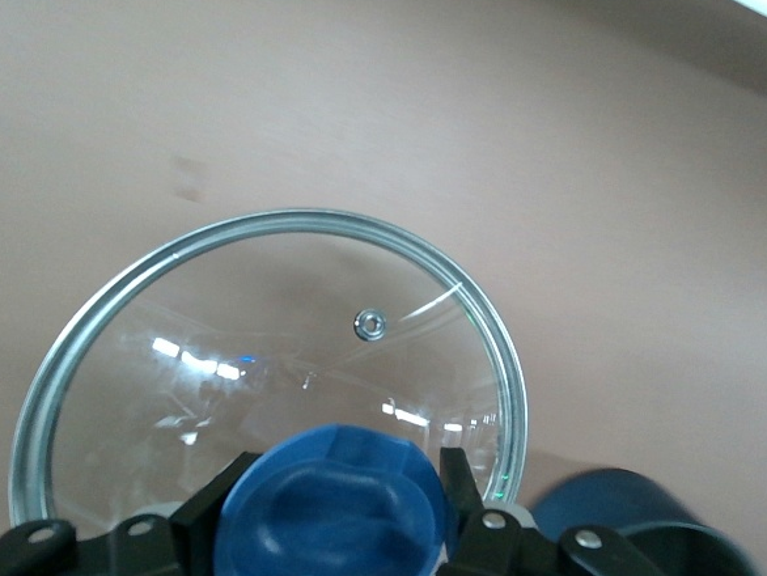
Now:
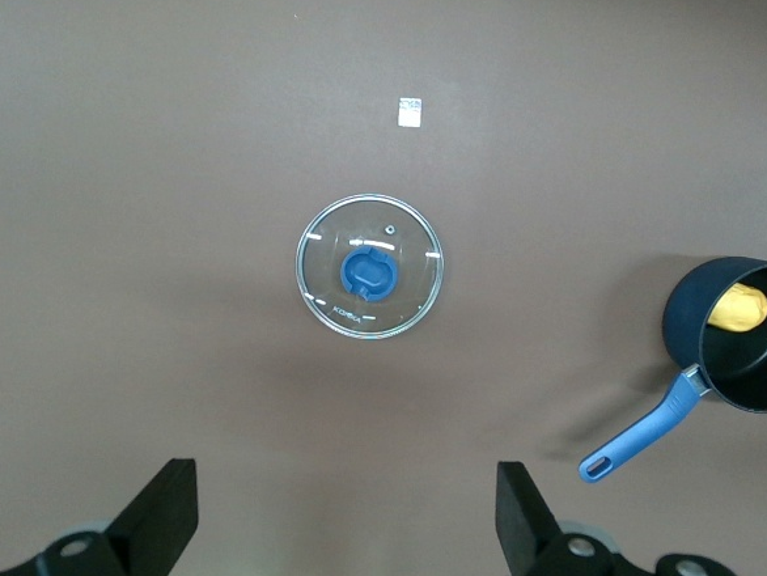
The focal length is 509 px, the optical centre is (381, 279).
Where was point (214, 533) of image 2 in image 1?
out of view
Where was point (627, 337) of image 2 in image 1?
hidden
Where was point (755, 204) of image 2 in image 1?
[661, 406]
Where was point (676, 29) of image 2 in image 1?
[593, 145]
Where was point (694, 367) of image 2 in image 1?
out of view
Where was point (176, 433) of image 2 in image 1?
out of view
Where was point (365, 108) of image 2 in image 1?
[118, 161]
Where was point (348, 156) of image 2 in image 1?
[82, 227]
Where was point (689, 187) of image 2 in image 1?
[576, 367]
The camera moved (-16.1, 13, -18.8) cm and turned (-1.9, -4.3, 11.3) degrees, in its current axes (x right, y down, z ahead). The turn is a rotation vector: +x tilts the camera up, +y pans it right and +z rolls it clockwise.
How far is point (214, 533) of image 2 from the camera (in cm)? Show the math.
In image 1: out of view, so can't triangulate
Estimated depth ~ 65.9 cm
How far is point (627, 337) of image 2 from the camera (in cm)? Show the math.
In image 1: hidden, so can't triangulate
Estimated depth ~ 62.1 cm
